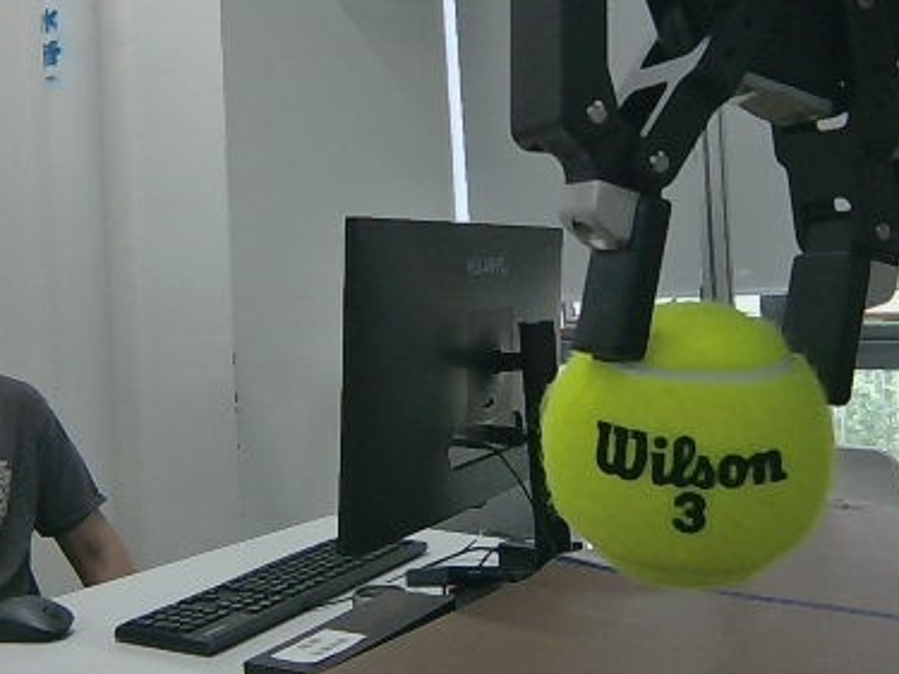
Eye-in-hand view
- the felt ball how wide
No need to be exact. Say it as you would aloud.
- seven centimetres
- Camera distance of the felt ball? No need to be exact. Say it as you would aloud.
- twenty-four centimetres
